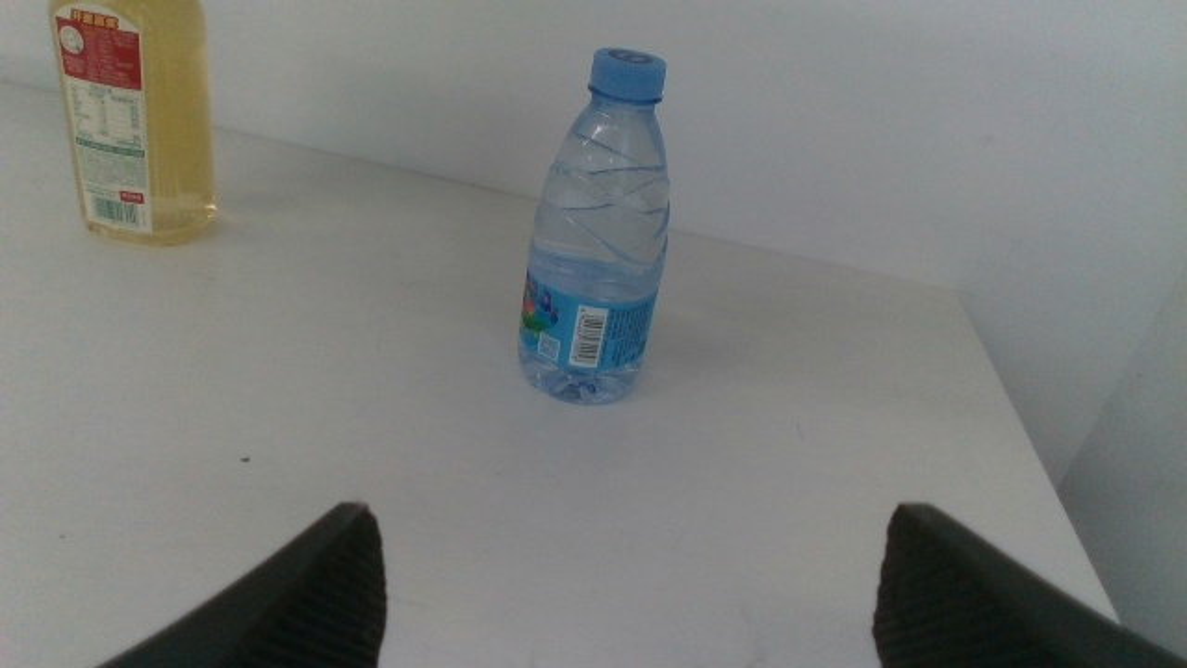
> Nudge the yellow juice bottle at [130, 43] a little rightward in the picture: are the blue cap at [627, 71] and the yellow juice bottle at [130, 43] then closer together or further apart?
Closer together.
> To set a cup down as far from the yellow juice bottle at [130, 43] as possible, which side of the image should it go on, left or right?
Right.
